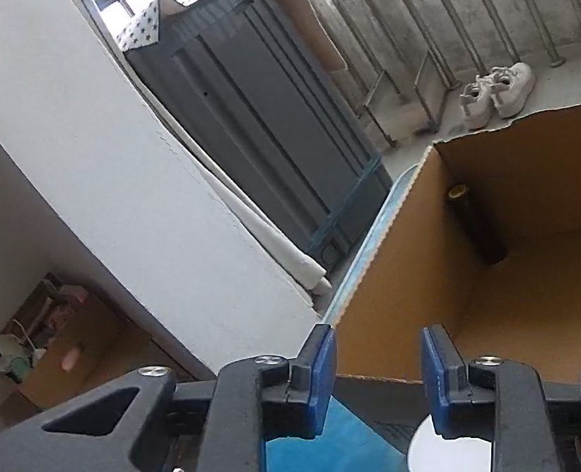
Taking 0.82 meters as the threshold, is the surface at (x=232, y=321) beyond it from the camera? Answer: Yes.
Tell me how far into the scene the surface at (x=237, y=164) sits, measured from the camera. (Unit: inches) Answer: 47.5
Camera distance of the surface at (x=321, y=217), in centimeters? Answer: 134.9
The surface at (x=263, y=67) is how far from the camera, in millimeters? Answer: 1240
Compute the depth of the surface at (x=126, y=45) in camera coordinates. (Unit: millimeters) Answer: 1061
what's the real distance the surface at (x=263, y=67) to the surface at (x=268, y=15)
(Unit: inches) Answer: 5.6
